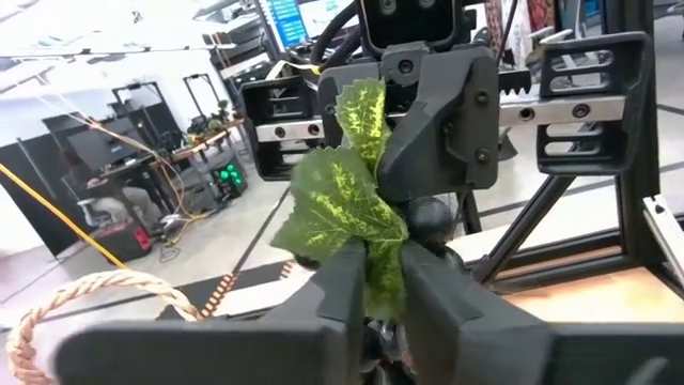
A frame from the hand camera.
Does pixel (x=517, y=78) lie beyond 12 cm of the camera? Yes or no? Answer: yes
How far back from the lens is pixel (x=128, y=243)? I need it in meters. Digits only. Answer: 3.934
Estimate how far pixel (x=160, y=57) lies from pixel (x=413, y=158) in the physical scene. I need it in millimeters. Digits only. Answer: 5728
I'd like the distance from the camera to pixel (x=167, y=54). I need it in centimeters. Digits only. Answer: 485.0
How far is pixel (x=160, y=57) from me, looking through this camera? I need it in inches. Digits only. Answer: 190.0
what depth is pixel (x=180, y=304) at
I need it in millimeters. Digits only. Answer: 229
